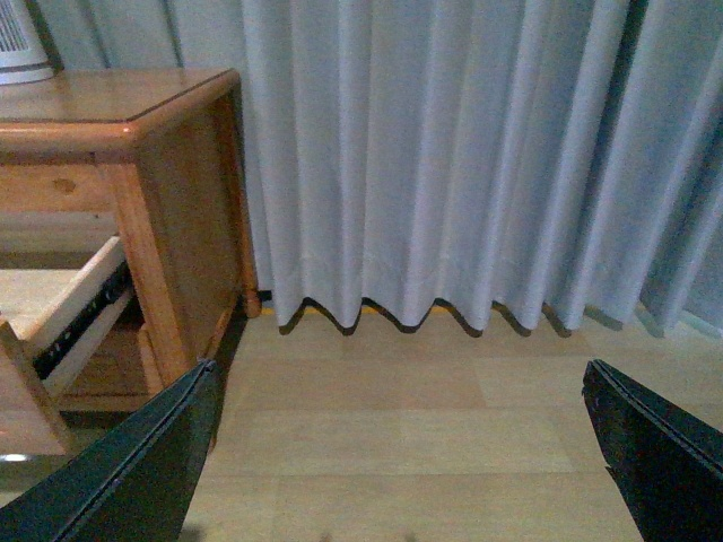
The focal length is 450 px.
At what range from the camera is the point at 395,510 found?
0.623m

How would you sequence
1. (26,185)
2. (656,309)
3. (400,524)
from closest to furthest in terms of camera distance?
(26,185), (400,524), (656,309)

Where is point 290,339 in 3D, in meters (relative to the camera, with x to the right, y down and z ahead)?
(-0.147, 0.130, 0.932)

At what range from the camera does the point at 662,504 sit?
7.9cm

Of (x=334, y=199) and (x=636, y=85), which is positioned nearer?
(x=636, y=85)

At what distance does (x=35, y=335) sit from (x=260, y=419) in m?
0.446

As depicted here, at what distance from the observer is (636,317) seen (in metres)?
0.976

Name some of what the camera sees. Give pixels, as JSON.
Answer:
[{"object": "nightstand", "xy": [170, 192]}]

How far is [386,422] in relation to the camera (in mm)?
756

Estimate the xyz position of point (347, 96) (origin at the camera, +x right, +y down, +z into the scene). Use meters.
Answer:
(-0.023, -0.284, 0.707)

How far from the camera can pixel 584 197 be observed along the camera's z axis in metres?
0.800

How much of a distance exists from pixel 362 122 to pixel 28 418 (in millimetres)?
590

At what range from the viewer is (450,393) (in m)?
0.809

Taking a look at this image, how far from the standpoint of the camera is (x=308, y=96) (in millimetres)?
737

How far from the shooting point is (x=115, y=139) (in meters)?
0.417

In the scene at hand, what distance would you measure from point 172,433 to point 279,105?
73.4cm

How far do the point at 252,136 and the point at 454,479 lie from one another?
2.130ft
